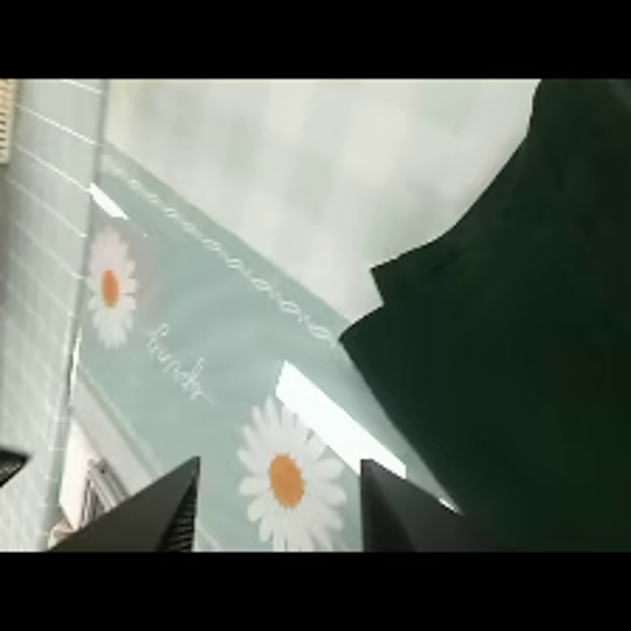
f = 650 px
(1) Is pixel column 269, row 266 out past 70 centimetres from the camera?
Solution: no
(2) Determine the distance from pixel column 567, row 423 to pixel column 269, row 266.
Solution: 23.2 centimetres
(3) What's the depth of pixel column 567, row 423 in this frame?
Solution: 28.8 centimetres
(4) Guess how far pixel column 105, row 161 is from the lens.
Solution: 66.5 centimetres
(5) How do pixel column 471, row 238 and pixel column 170, row 254 compare, which is closer to the camera?
Solution: pixel column 471, row 238
(6) Check whether pixel column 367, row 305 lies at a greater depth than pixel column 192, row 477.
Solution: yes
